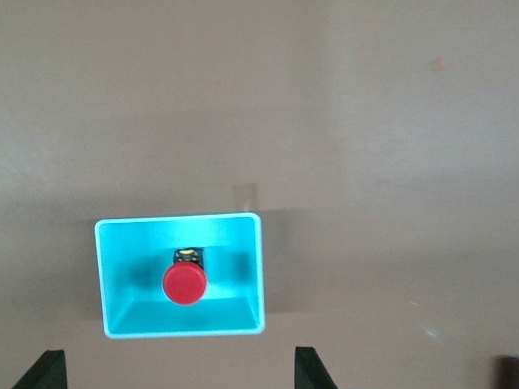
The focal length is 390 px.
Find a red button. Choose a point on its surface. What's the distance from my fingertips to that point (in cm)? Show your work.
Where the fingertips would meet: at (182, 357), depth ≈ 16.4 cm
Red button: at (185, 279), depth ≈ 33.3 cm
Ahead = object depth - fingertip depth = 33.3 - 16.4 = 16.9 cm
Right of the fingertips ≈ -0.8 cm
Down from the fingertips ≈ -0.4 cm
Straight-line distance = √(ahead² + right² + down²) = √(16.9² + (-0.8)² + (-0.4)²) = 16.9 cm
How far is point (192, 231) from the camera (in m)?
0.406
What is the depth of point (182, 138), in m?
0.394
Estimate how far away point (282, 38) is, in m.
0.378
